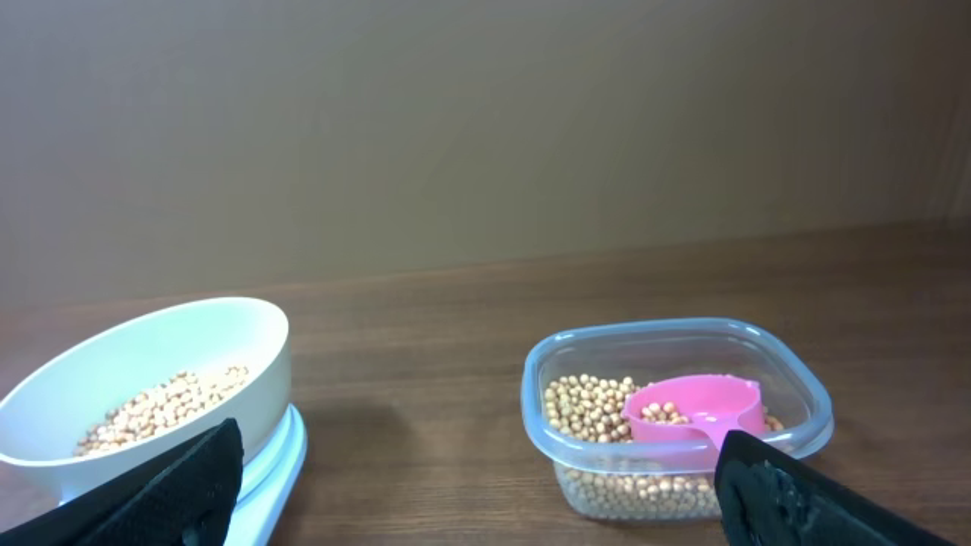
The side-to-side move that centers the gripper on the pink scoop is 14.5 cm right.
Compared with the fingertips, the bowl at (210, 334) sits off to the side by 21.4 cm left.
The forward distance from the fingertips along the tool axis to the pink scoop is 17.1 cm.
Along where the gripper points, the separation between its tips and the bowl at (210, 334) is 25.5 cm.
